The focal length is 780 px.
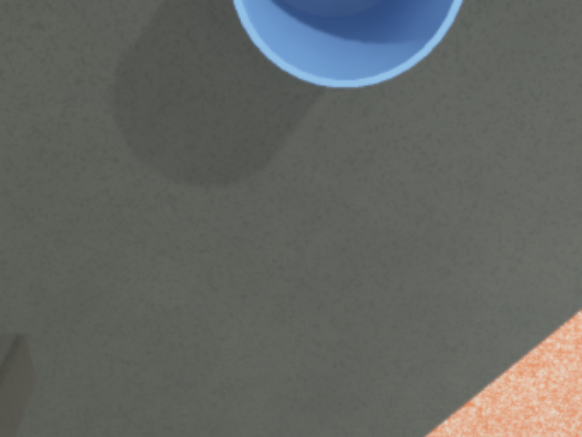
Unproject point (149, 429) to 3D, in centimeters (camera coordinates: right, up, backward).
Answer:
(-9.8, -14.6, -53.0)

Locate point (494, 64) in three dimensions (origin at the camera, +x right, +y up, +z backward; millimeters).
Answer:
(106, 80, -406)

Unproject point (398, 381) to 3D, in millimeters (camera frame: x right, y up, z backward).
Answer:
(72, -109, -511)

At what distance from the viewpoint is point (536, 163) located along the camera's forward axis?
434 millimetres

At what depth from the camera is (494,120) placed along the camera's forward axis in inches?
16.58

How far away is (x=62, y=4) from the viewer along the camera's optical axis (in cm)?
38.9

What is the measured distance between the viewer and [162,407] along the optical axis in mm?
520

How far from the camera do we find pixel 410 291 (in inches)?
18.72

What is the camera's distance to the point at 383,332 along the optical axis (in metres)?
0.491

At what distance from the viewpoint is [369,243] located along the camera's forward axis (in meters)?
0.458

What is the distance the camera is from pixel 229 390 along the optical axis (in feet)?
1.684

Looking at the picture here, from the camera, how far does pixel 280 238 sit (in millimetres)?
456
